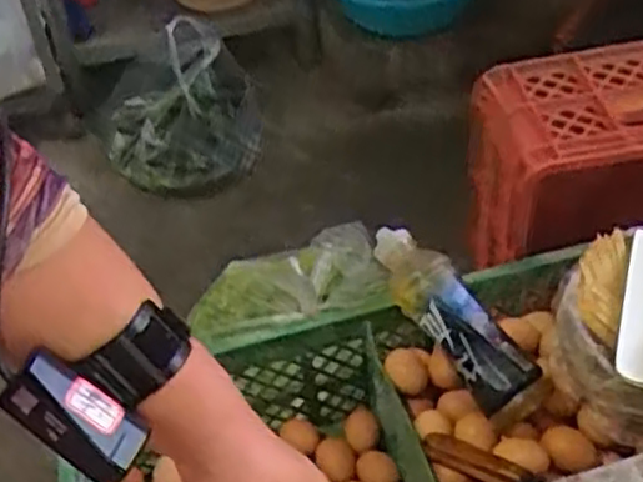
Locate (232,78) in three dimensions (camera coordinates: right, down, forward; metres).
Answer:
(-0.184, -0.338, 1.868)

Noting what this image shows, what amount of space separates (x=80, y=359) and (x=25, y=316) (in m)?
0.034

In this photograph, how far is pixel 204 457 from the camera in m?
0.461

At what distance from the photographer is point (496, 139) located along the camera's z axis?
3.155 ft

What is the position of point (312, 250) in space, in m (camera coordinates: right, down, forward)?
(-0.013, 0.014, 1.314)

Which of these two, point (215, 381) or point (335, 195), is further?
point (335, 195)

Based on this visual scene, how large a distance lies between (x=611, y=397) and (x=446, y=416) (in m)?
0.170

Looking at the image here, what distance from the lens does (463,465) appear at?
0.833m

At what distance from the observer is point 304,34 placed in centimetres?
198.8

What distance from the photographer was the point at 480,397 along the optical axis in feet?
2.804

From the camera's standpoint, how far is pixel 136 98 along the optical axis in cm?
182.2

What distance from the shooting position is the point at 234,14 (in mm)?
2018

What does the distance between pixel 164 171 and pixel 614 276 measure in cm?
115.0

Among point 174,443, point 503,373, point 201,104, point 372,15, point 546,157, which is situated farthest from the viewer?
point 372,15

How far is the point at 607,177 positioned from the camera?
1.301m

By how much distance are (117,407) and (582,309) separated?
1.703 ft

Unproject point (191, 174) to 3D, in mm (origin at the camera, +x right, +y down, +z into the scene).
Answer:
(-260, -134, 1795)

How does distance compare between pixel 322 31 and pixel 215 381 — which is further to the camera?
pixel 322 31

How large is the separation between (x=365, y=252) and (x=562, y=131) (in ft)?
1.218

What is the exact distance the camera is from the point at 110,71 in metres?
1.846

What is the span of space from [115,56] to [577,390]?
129.4 cm

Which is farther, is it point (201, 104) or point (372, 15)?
point (372, 15)

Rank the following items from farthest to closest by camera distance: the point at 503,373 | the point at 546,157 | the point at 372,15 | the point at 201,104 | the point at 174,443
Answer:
the point at 372,15, the point at 201,104, the point at 546,157, the point at 503,373, the point at 174,443
